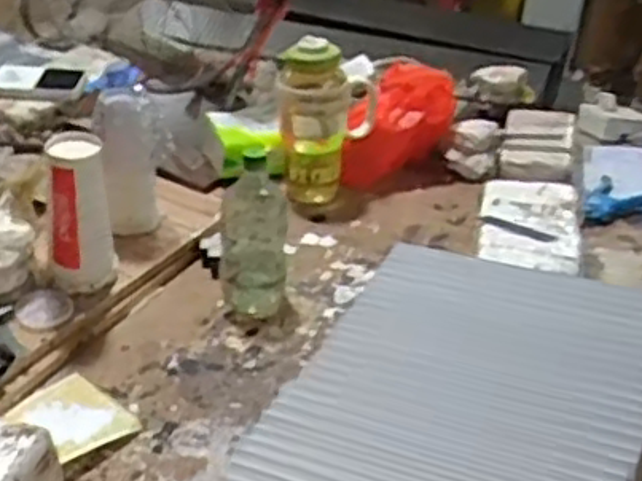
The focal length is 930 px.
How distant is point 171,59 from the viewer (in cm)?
153.8

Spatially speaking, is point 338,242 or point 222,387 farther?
point 338,242

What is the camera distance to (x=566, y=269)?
974 mm

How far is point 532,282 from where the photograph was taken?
0.956 meters

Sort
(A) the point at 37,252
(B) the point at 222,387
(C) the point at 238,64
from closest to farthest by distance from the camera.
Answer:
(B) the point at 222,387 < (A) the point at 37,252 < (C) the point at 238,64

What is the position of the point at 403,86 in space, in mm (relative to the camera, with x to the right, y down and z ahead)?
(112, -211, 1290)

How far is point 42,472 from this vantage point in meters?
0.784

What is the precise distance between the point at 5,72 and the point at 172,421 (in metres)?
0.643

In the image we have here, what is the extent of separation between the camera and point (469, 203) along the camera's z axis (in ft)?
4.089

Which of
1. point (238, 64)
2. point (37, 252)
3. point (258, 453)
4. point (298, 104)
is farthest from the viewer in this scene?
point (238, 64)

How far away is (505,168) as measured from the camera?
128.2 cm

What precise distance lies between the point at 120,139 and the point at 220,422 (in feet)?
1.249

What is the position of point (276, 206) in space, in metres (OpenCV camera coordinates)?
(-0.049, -0.037, 1.015)

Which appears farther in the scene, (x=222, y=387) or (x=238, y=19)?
(x=238, y=19)

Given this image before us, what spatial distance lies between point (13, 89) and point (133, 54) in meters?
0.282

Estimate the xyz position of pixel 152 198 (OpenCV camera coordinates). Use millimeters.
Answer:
(-211, -53, 1149)

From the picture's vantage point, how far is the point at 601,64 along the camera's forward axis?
2671mm

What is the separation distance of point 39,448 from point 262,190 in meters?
0.376

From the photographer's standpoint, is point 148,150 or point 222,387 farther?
point 148,150

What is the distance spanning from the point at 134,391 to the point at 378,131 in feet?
1.698

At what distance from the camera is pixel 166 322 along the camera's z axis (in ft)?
3.429

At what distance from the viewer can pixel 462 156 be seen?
4.286 ft

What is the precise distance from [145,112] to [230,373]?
335 mm
